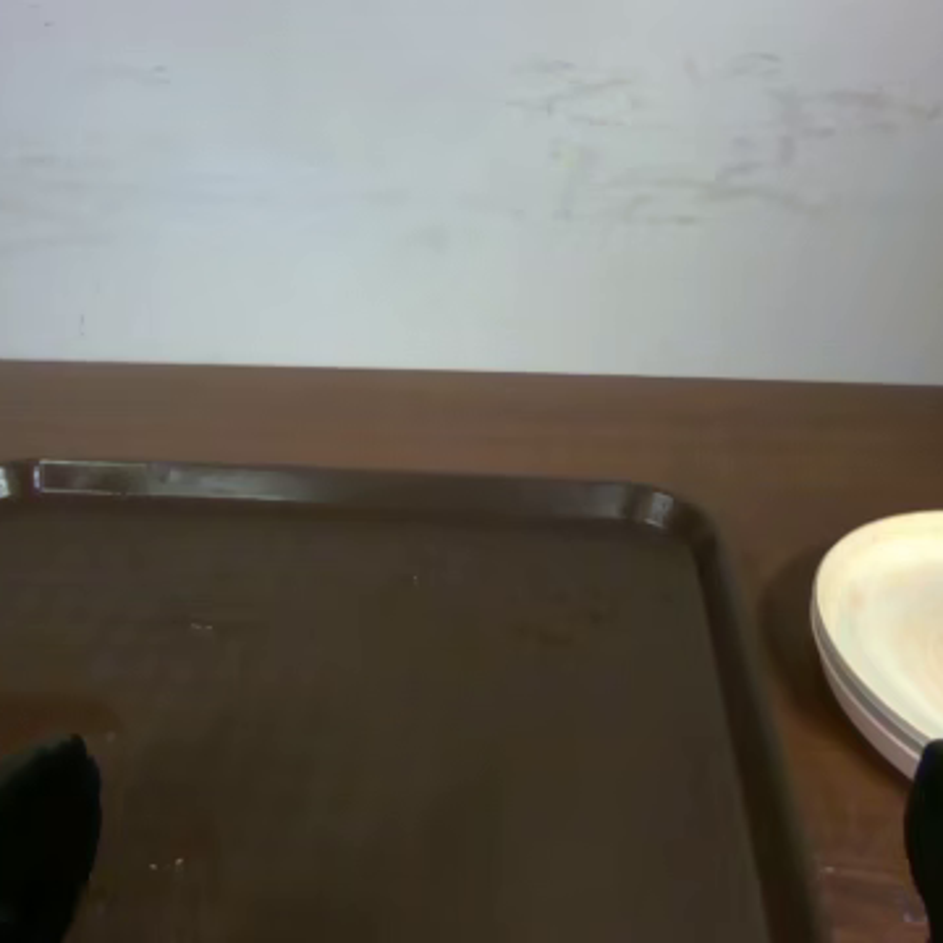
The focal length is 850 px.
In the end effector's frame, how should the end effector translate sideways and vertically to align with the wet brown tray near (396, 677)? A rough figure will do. The gripper should go 0.04 meters left and 0.15 meters down.
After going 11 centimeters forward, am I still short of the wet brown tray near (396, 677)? Yes.
